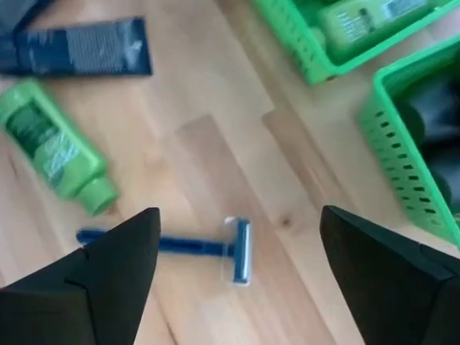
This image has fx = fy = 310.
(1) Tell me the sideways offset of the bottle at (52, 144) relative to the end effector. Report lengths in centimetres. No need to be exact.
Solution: left 11
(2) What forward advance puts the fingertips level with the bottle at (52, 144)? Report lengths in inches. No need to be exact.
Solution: 4
